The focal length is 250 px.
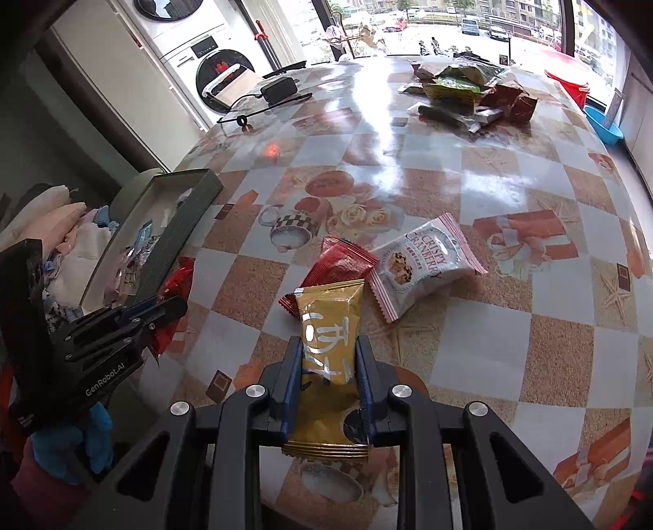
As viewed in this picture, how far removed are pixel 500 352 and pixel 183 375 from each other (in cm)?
26.2

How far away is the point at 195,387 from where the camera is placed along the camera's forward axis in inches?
7.36

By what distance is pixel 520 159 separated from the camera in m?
0.189

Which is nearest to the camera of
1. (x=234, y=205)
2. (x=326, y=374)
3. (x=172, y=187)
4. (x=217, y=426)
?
(x=217, y=426)

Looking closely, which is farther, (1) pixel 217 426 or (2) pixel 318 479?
(2) pixel 318 479

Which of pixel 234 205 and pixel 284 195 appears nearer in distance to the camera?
pixel 284 195

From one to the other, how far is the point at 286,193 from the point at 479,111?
0.282m

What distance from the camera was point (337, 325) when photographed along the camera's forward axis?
11.7 cm

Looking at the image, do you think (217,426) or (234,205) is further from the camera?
(234,205)

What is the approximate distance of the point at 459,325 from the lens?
151 millimetres

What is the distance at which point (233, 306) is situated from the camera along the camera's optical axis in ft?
0.706

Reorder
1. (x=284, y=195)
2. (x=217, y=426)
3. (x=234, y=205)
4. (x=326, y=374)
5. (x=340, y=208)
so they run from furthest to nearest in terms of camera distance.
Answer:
(x=234, y=205)
(x=284, y=195)
(x=340, y=208)
(x=326, y=374)
(x=217, y=426)

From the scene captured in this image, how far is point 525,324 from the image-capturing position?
0.439ft

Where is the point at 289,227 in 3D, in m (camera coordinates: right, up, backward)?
(-0.037, 0.049, -0.235)

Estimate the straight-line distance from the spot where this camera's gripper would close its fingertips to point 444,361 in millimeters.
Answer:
77

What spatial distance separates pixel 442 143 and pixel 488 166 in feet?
0.197

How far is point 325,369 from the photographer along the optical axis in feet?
0.348

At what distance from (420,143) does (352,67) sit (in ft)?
1.241

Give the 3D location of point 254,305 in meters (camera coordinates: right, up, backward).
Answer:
(-0.063, -0.023, -0.208)

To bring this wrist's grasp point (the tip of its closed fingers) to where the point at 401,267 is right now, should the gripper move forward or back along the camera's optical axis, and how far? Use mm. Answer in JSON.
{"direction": "forward", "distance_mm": 36}

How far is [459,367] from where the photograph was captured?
13.9cm

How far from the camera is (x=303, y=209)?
239mm

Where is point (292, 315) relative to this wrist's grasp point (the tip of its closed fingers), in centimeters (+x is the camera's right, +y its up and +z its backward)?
(-2.9, 0.8, -6.2)

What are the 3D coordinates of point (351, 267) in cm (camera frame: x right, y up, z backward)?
(1.6, 0.8, -17.7)

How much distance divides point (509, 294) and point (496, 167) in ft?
0.451

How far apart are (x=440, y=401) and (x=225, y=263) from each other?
8.96 inches

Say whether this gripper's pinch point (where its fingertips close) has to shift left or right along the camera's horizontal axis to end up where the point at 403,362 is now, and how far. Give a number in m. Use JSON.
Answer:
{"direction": "right", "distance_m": 0.047}
